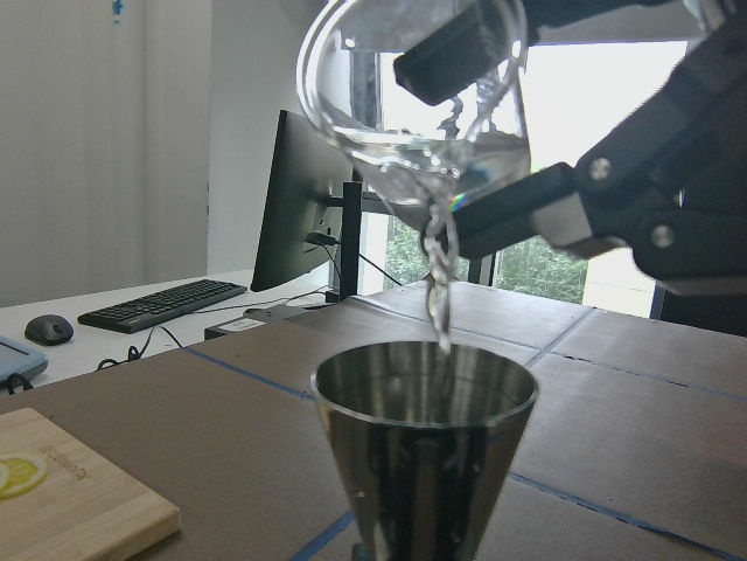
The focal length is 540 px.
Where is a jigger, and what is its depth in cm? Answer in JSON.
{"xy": [426, 433], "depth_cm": 9.8}
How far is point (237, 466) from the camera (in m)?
0.49
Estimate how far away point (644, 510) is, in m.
0.47
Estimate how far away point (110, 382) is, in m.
0.63
